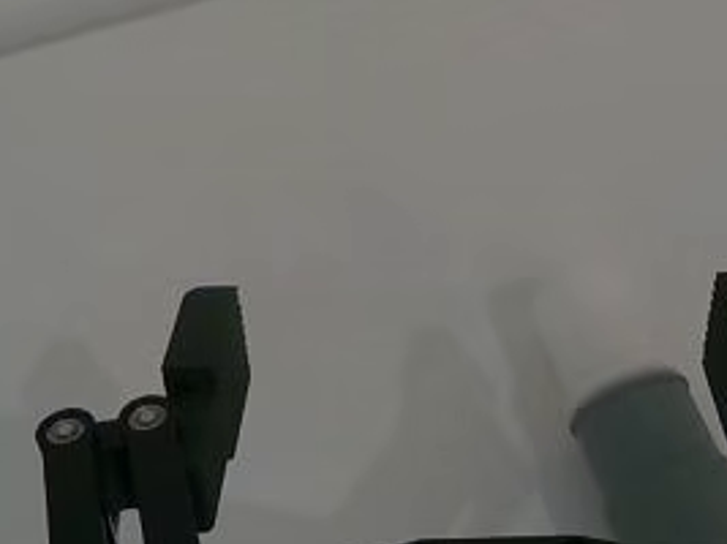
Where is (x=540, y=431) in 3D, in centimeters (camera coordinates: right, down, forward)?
(3.8, 3.4, 23.0)

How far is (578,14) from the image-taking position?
0.28 m

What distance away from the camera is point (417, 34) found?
0.28 meters

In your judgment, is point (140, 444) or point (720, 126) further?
point (720, 126)

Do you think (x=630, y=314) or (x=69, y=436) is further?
(x=630, y=314)

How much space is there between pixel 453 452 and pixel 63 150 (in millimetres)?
117

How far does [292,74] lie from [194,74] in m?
0.02

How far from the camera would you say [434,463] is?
0.23 metres

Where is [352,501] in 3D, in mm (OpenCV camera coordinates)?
(-2, 47, 224)

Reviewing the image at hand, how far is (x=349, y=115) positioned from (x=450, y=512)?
100 millimetres

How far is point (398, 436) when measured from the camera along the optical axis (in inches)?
9.04

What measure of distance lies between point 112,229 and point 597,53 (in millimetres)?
132

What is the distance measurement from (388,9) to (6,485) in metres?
0.15

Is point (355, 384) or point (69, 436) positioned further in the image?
point (355, 384)

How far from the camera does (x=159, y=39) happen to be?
0.905 feet

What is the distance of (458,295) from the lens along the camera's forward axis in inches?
9.62

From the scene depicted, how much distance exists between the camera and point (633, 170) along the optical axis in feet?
0.86

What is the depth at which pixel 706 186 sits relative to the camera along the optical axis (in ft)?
0.85

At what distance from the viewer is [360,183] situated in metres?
0.26

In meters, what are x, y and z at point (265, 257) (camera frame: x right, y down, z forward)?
(-0.022, -0.004, 0.248)

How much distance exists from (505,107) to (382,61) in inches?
1.34
